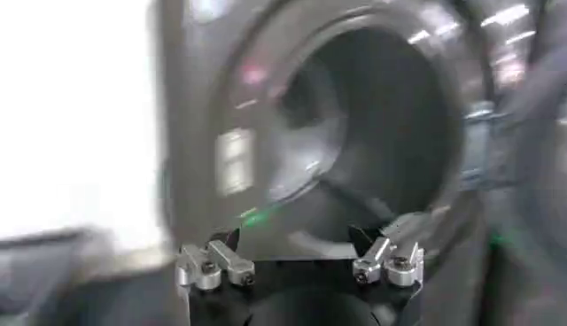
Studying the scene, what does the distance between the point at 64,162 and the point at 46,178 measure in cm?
6.5

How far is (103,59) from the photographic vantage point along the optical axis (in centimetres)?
90.5

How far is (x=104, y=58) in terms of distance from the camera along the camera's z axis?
90.5 centimetres

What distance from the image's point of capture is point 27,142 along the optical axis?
2.749 ft

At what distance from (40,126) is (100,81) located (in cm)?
21.2

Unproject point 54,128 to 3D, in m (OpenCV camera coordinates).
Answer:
(-0.677, -0.103, 0.864)

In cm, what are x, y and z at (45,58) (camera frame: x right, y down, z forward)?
(-68.3, -30.5, 84.0)

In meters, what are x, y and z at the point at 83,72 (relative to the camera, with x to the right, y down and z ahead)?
(-0.605, -0.279, 0.886)

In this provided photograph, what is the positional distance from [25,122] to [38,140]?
0.057 m

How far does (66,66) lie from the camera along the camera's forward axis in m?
0.866

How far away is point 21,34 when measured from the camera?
0.811 metres

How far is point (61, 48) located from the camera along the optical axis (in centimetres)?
85.5

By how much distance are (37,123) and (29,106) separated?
0.163ft

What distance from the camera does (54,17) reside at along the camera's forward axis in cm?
84.1

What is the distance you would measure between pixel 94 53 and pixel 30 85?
19.3cm

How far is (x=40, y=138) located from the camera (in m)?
0.850

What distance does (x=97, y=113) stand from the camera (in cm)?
91.1
